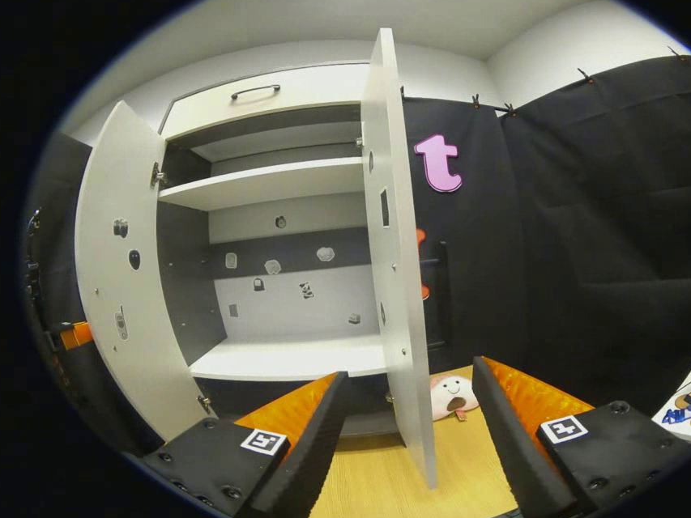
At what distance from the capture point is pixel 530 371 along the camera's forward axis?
1014mm

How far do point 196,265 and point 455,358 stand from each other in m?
1.13

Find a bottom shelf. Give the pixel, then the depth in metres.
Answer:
(288, 359), 0.616 metres

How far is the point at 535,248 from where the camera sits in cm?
99.3

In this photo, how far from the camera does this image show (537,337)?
3.237 ft

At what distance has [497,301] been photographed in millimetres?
1039

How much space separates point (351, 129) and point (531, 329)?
1.31 meters

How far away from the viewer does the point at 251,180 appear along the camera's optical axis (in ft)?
1.73

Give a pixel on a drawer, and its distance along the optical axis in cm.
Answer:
[265,98], 44.9 cm

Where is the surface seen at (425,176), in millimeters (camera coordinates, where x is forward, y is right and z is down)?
(1003, 324, -401)

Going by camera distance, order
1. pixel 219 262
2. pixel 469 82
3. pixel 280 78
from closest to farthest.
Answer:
pixel 280 78 → pixel 219 262 → pixel 469 82

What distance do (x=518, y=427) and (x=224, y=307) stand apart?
0.89m

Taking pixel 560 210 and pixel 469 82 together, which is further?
pixel 469 82

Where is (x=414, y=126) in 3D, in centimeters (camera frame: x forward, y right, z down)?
(99.4, 27.4, -67.8)

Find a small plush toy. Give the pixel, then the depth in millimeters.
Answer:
(450, 396), 662 millimeters

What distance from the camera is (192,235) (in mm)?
685

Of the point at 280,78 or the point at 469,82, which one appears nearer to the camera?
the point at 280,78

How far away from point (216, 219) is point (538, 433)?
3.012ft

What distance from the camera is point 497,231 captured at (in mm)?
1033

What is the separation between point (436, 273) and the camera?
40.12 inches

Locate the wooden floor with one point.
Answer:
(377, 481)
